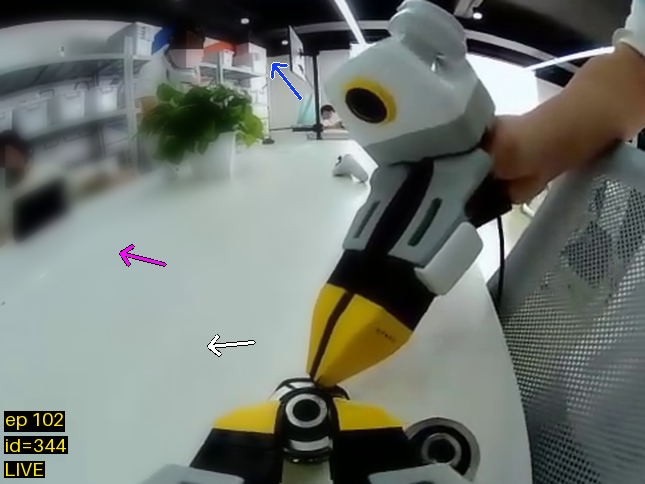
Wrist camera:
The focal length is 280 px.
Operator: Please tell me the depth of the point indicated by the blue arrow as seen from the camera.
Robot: 5.085 meters
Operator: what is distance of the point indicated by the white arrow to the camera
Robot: 0.177 meters
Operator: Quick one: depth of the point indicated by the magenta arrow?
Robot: 0.323 meters
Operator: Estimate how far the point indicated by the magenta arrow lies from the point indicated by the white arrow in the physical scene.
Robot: 0.258 meters
